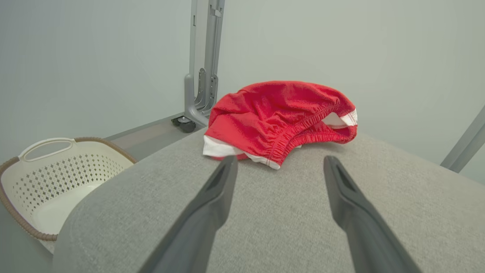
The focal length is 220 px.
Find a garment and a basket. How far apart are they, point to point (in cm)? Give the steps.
Garment: at (278, 118), depth ≈ 33.4 cm
Basket: at (52, 184), depth ≈ 59.9 cm
Difference across the image ≈ 66.9 cm
Depth difference = 59.9 - 33.4 = 26.5 cm
Total distance = √(difference across the image² + depth difference²) = √(66.9² + 26.5²) = 72.0 cm
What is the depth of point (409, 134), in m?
0.729
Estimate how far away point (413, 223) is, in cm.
27.5
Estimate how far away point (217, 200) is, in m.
0.079
